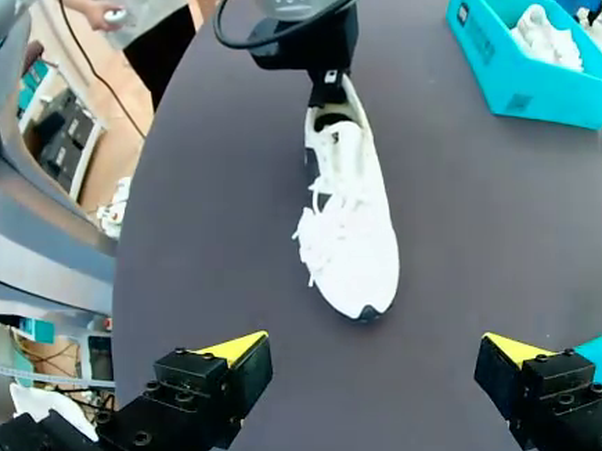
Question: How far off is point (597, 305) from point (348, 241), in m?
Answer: Looks like 0.398 m.

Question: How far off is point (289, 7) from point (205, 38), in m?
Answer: Looks like 0.601 m.

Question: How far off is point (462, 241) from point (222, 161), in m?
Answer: Looks like 0.372 m.

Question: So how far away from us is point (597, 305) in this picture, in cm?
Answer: I'd estimate 25.1 cm.

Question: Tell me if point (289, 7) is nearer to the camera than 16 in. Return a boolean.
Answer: True

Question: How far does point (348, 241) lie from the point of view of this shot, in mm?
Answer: 288 mm.

